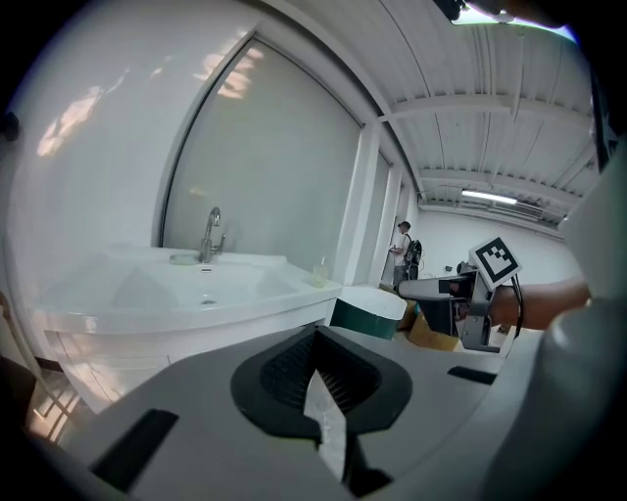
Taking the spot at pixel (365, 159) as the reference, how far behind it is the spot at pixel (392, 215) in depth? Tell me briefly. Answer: Just about 2.4ft.
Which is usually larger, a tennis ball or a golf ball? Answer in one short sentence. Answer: A tennis ball is larger than a golf ball.
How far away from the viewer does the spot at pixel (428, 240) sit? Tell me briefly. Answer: Somewhere near 11.8ft.
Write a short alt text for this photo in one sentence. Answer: A gripper's wide-angle view of a white sink and mirror, with a person standing in the background.
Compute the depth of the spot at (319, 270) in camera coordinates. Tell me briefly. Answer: Its depth is about 2.2ft.
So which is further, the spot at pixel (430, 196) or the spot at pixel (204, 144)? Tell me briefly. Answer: the spot at pixel (430, 196)
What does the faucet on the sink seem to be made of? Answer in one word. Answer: Metal
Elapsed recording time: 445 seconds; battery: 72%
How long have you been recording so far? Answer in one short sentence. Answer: I have been recording for 445 seconds.
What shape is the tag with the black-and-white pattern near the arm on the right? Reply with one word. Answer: Square
